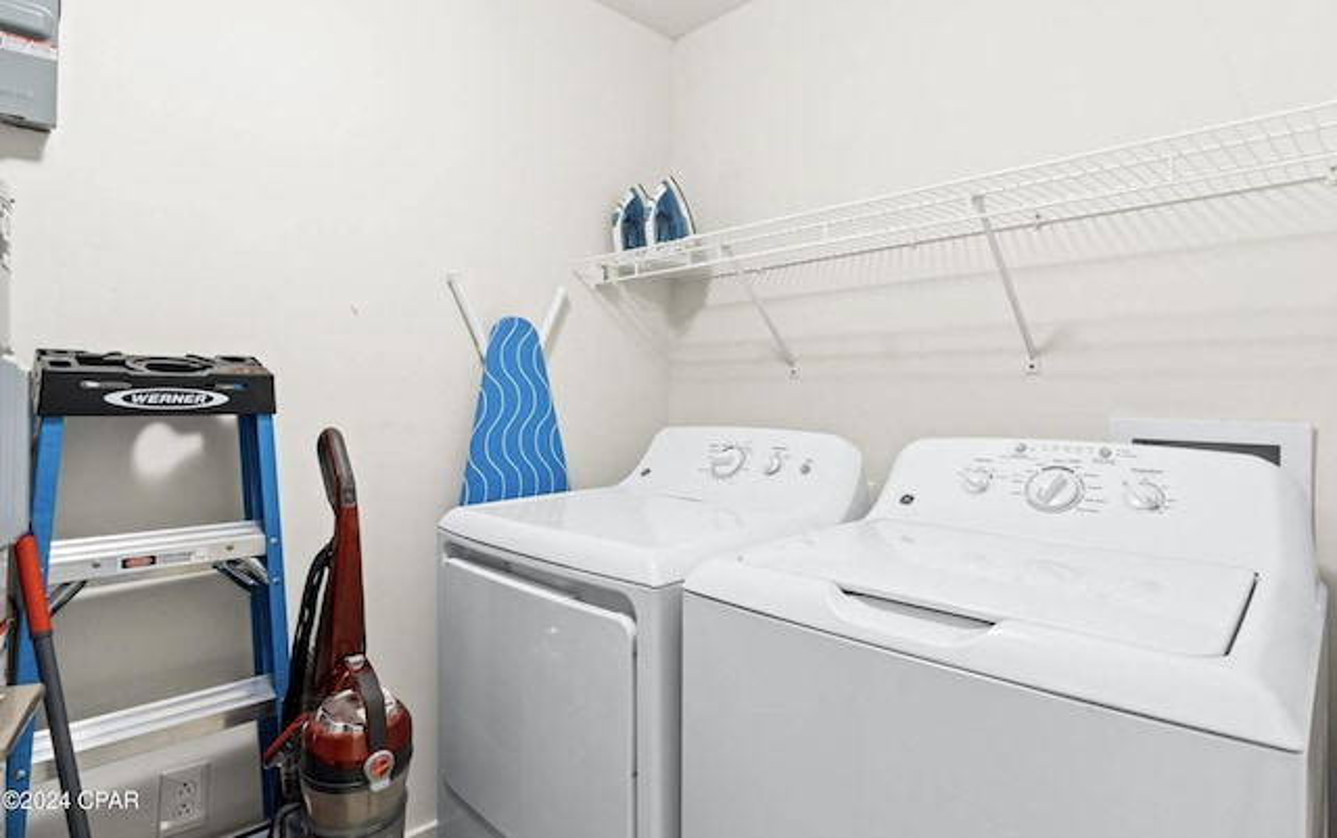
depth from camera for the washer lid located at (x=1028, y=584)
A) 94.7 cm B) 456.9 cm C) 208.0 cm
A
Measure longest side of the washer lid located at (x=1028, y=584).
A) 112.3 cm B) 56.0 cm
B
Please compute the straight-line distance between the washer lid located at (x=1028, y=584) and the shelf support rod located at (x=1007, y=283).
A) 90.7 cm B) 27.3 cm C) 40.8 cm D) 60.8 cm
D
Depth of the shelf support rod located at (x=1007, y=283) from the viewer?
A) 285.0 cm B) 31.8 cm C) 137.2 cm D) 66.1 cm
C
